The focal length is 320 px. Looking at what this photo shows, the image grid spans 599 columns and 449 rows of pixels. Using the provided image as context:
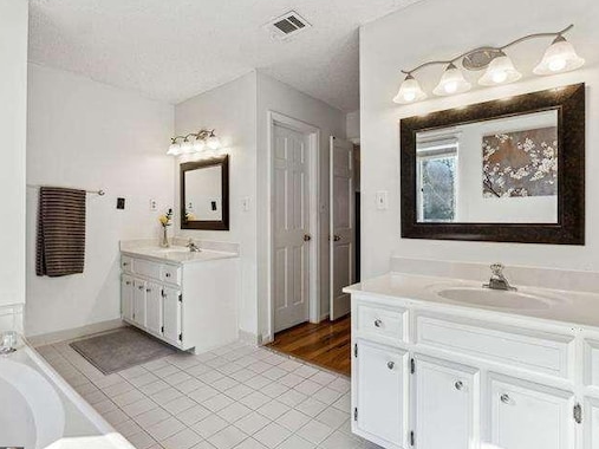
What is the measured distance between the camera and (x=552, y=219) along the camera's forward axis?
1.41m

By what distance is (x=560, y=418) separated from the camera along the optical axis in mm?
1032

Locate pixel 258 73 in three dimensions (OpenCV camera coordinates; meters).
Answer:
(-0.36, -1.35, 2.94)

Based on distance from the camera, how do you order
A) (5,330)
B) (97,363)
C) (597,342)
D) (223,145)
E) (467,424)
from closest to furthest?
1. (597,342)
2. (467,424)
3. (5,330)
4. (97,363)
5. (223,145)

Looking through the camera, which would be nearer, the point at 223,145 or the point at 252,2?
the point at 252,2

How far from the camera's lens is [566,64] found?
51.5 inches

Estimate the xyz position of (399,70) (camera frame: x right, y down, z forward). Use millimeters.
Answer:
(620, -945, 1922)

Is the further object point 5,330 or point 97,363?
point 97,363

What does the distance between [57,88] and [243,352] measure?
289 centimetres

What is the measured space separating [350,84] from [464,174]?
1858mm

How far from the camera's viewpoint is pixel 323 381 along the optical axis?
234cm

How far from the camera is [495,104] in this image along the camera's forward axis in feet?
5.11

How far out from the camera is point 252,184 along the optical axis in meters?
3.00

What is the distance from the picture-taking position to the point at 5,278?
1926 mm

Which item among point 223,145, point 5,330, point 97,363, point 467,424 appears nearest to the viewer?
point 467,424

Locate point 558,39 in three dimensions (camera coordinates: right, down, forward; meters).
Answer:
(1.14, -0.81, 1.31)

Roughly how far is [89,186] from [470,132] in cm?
336

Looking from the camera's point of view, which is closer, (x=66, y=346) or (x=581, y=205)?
(x=581, y=205)

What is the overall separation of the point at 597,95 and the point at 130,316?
391cm

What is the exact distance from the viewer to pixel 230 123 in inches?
126

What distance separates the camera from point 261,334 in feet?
9.82

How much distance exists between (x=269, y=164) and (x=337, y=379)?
190 centimetres

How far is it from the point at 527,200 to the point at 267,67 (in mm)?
2330
